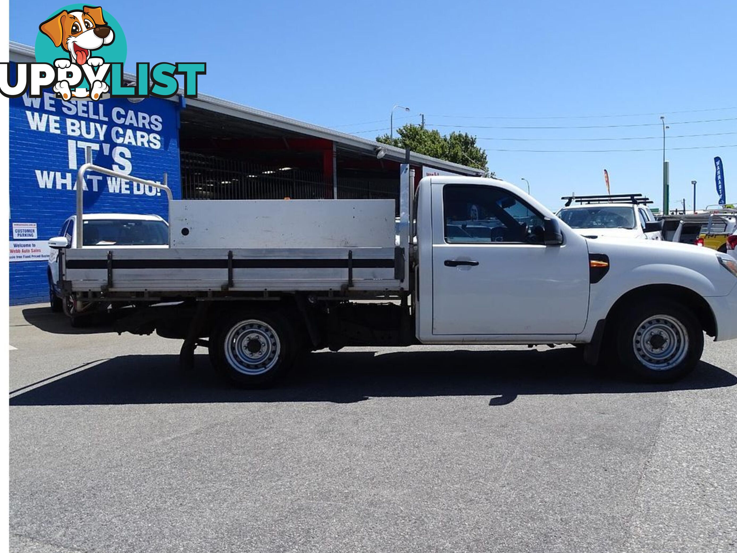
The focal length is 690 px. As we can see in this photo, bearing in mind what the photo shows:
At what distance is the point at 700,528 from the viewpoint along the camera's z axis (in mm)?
3546

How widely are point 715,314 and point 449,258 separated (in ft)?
8.59

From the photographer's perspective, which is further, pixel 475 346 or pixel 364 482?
pixel 475 346

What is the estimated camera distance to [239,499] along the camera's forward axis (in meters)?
4.12

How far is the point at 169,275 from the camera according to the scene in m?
6.53

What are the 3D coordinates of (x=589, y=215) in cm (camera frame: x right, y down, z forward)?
(459, -127, 1423)

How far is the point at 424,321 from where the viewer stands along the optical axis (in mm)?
6566

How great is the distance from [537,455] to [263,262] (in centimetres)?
309

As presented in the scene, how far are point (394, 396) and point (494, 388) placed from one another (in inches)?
38.3

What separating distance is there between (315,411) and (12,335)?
7.24m

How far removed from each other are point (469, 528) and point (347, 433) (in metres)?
1.83

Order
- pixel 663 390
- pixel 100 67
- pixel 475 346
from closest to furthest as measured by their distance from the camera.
pixel 663 390, pixel 475 346, pixel 100 67

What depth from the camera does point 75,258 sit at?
21.4ft

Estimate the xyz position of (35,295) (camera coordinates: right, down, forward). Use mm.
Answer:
(-7021, 403, 14849)

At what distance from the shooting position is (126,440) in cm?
533

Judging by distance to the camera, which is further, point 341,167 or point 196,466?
point 341,167

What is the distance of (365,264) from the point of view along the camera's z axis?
6.41 meters

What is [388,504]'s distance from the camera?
398cm

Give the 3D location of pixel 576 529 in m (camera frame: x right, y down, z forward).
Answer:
(1.09, 1.33, 3.60)

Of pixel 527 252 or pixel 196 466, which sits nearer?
pixel 196 466

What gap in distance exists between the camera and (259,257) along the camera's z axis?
21.3 ft

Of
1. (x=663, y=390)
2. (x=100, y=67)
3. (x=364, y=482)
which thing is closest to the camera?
(x=364, y=482)

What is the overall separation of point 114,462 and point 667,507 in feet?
11.7
